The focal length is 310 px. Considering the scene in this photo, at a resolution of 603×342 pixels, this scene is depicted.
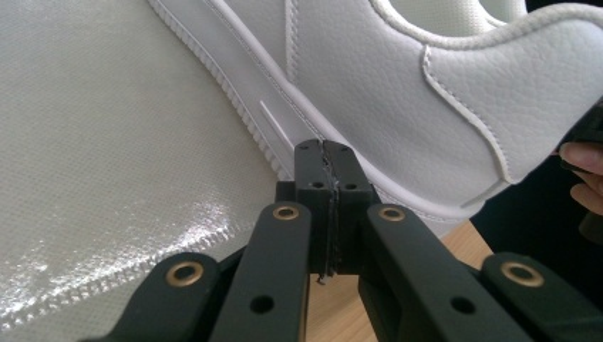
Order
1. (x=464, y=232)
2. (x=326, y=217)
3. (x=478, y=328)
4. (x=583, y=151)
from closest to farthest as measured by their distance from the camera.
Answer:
1. (x=478, y=328)
2. (x=326, y=217)
3. (x=583, y=151)
4. (x=464, y=232)

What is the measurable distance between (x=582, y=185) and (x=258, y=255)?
0.28 m

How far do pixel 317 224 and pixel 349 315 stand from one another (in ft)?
0.95

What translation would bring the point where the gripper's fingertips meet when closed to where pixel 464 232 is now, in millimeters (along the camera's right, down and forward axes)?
(263, 106, 399)

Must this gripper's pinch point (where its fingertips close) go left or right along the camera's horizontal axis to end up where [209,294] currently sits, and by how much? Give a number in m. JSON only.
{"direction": "left", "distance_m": 0.022}

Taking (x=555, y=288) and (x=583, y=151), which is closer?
(x=555, y=288)

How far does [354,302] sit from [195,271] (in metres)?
0.32

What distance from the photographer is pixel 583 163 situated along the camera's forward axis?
0.666 ft

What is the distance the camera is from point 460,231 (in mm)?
505

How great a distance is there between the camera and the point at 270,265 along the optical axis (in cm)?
6.1

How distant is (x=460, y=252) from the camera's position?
47.5cm

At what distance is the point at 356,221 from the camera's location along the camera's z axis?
0.287 feet

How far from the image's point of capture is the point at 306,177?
3.62 inches

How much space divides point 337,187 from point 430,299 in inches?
1.64

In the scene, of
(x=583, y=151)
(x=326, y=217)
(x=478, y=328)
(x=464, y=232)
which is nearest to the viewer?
(x=478, y=328)

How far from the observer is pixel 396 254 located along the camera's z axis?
0.07 m

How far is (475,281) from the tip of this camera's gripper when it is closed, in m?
0.06

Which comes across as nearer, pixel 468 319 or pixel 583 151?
pixel 468 319

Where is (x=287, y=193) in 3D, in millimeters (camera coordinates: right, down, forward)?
(-4, 7, 94)

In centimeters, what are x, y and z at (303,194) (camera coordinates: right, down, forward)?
(0.1, 0.6, 8.6)

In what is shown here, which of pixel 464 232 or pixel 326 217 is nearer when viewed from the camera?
pixel 326 217

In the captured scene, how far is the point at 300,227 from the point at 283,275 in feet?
0.05

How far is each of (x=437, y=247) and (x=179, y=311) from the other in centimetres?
5.3

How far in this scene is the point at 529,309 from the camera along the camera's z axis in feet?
0.17

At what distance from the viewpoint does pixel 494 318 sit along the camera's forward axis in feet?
0.16

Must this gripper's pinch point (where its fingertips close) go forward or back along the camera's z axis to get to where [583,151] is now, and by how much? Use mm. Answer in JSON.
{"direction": "forward", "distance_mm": 93}

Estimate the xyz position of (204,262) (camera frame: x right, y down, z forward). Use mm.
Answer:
(-20, 19, 64)
